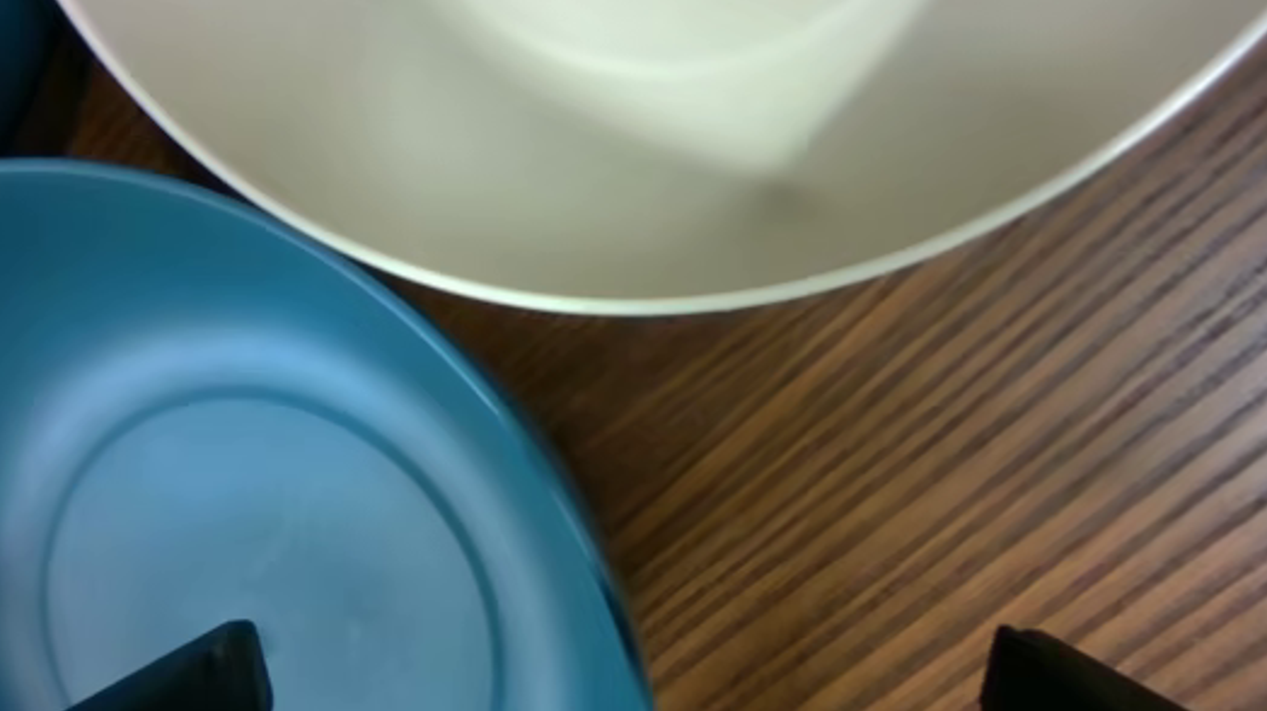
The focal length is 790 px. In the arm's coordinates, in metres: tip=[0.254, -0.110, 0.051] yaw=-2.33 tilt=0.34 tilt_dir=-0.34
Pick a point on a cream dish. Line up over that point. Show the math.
Cream dish: at (678, 112)
Where the gripper would land: (693, 507)
Offset right in the picture ≈ -0.004 m
Offset up in the picture ≈ 0.078 m
Picture right, in the arm's axes = (cos(yaw), sin(yaw)) = (cos(-2.33), sin(-2.33)) = (-0.688, -0.725)
Picture up, in the arm's axes = (-sin(yaw), cos(yaw)) = (0.725, -0.688)
Move = offset right × picture right + offset up × picture up = -0.004 × (-0.688, -0.725) + 0.078 × (0.725, -0.688) = (0.059, -0.051) m
Goal = tip + move = (0.254, -0.110) + (0.059, -0.051) = (0.313, -0.161) m
Distance to move = √(0.059² + (-0.051)²) = 0.078 m
Already lined up (within 0.02 m)? 0.078 ≥ 0.02, so no
